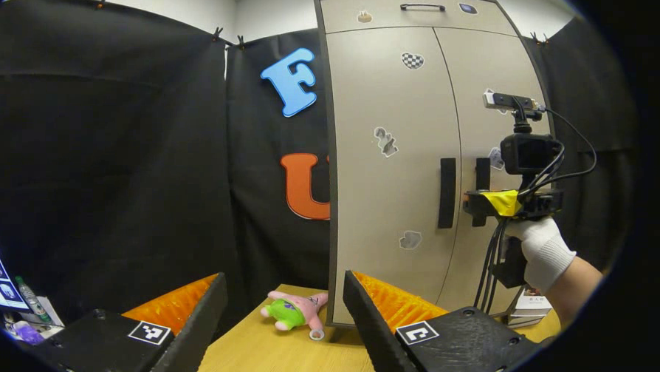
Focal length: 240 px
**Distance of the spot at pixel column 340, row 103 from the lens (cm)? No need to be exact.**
43

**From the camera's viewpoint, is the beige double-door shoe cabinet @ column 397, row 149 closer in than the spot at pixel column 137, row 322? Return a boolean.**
False

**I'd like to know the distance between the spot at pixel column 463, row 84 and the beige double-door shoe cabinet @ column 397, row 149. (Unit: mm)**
214

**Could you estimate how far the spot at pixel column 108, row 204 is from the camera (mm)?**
467

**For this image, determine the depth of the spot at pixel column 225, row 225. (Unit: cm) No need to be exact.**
91

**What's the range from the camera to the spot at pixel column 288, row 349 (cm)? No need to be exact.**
52

